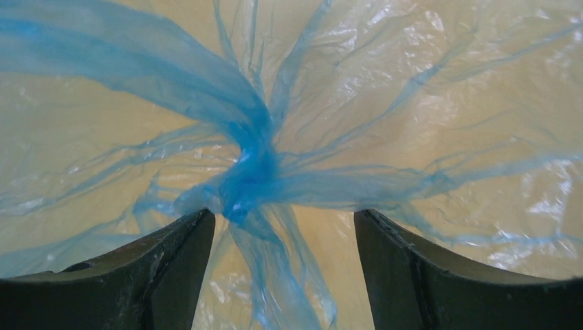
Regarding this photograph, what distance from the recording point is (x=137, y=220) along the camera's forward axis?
0.566 feet

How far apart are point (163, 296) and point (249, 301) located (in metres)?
0.103

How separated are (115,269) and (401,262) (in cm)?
7.7

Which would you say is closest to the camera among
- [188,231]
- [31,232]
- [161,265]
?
[161,265]

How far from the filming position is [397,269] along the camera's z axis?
9.2cm

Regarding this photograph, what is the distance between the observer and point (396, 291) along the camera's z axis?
3.66 inches

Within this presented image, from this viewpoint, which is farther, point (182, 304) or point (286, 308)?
point (286, 308)

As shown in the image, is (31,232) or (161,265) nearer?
(161,265)

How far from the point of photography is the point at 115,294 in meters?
0.064

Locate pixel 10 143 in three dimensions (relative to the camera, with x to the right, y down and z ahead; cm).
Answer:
(-17.0, -1.4, 17.8)

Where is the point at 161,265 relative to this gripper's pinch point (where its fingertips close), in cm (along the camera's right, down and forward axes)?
(-3.4, 0.8, -6.2)

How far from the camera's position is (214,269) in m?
0.171

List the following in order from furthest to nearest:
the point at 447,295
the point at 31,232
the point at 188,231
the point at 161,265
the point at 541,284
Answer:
1. the point at 31,232
2. the point at 188,231
3. the point at 161,265
4. the point at 447,295
5. the point at 541,284

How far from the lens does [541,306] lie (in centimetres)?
4.4

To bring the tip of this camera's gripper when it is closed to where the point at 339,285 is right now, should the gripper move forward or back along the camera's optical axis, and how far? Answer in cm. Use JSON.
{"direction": "forward", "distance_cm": 4.3}

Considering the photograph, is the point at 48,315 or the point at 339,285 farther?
the point at 339,285

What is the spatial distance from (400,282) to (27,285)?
3.43 inches

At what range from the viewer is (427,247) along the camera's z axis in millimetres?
90

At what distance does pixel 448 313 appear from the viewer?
0.063m

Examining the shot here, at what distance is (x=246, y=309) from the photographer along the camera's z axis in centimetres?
17.8

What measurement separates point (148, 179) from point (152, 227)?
2.9cm

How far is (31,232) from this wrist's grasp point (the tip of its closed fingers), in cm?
15.0

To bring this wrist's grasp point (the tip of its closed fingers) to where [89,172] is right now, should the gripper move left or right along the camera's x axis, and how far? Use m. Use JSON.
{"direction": "left", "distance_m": 0.116}

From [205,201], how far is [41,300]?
132 millimetres

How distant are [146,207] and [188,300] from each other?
84 millimetres

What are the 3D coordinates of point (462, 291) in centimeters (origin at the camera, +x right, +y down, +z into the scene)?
(3.4, 2.4, 5.8)

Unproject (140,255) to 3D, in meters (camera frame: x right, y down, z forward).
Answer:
(-0.041, 0.024, 0.080)
